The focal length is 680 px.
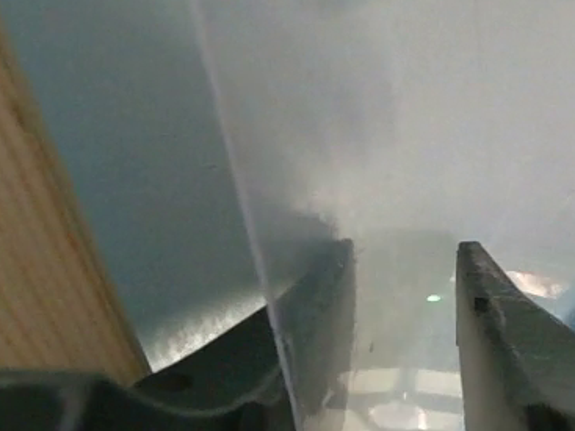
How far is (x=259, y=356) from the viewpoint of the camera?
0.286 ft

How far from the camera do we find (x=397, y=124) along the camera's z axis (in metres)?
0.145

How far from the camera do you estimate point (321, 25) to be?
11.7 centimetres

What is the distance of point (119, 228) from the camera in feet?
0.355

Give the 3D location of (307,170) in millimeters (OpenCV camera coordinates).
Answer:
(4, -9, 132)

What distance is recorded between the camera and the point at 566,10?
174mm

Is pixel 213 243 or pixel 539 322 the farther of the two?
pixel 213 243

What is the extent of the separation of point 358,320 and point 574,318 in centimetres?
19.8

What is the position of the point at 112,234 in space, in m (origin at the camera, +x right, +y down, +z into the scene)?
(-0.026, 0.003, 0.108)

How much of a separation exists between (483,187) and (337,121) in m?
0.073

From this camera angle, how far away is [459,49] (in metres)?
0.148

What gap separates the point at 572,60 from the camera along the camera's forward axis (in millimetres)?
191

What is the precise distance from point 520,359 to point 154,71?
64 millimetres

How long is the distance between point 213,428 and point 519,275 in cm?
21.4

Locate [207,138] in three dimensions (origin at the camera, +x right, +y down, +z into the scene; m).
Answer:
(-0.012, -0.013, 0.112)

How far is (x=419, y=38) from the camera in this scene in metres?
0.136

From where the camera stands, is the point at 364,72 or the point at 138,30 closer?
the point at 138,30

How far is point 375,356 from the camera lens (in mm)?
185

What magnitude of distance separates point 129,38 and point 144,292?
4.3cm
